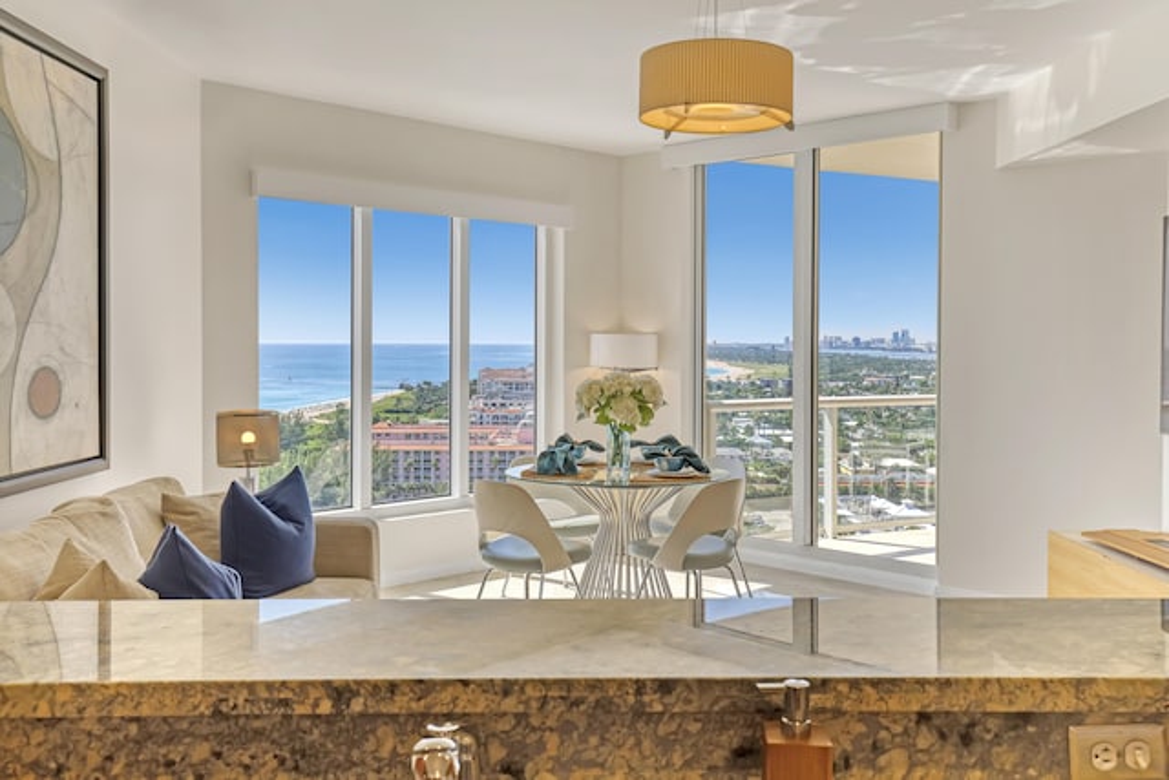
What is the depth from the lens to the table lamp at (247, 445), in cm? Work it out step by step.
Edges: (254, 408), (253, 492)
True span across the view ~ 34.8 cm
Span in the image = sqrt((254 - 253)**2 + (492 - 408)**2) = 84 px
Focal length ~ 1050 px
Distance = focal length * true span / span in the image = 1050 * 34.8 / 84 = 435.0 cm
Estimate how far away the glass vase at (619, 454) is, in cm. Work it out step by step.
Edges: (618, 424), (618, 484)
True span across the view ~ 26.4 cm
Span in the image = 484 - 424 = 60 px
Distance = focal length * true span / span in the image = 1050 * 26.4 / 60 = 462.0 cm
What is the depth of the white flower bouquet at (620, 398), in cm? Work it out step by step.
Edges: (575, 401), (665, 401)
True span across the view ~ 39.4 cm
Span in the image = 665 - 575 = 90 px
Distance = focal length * true span / span in the image = 1050 * 39.4 / 90 = 459.7 cm
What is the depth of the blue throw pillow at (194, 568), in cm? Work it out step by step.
Edges: (160, 537), (241, 598)
True span across the view ~ 24.9 cm
Span in the image = sqrt((241 - 160)**2 + (598 - 537)**2) = 101 px
Distance = focal length * true span / span in the image = 1050 * 24.9 / 101 = 258.9 cm
